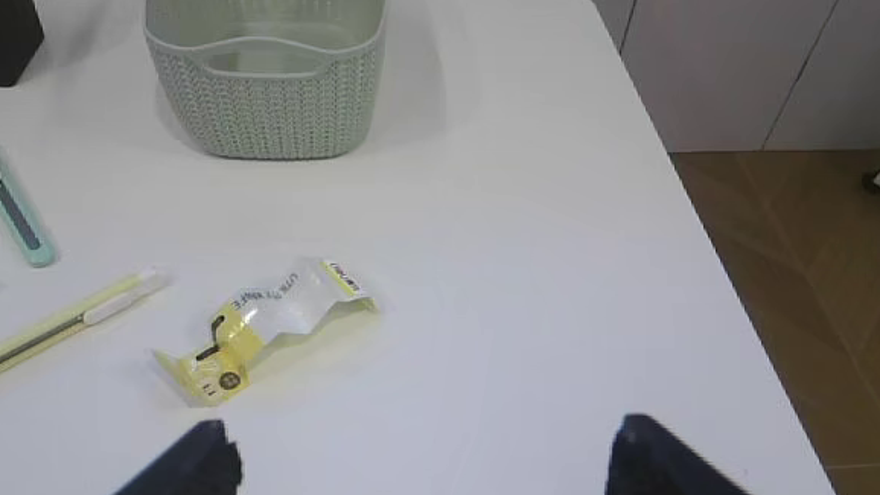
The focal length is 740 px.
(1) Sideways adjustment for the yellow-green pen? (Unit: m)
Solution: From here, 0.172 metres left.
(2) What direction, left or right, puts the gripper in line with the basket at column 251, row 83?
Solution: Left for the basket.
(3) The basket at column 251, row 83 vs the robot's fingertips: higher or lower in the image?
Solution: The basket at column 251, row 83 is higher in the image.
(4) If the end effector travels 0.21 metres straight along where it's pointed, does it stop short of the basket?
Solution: yep
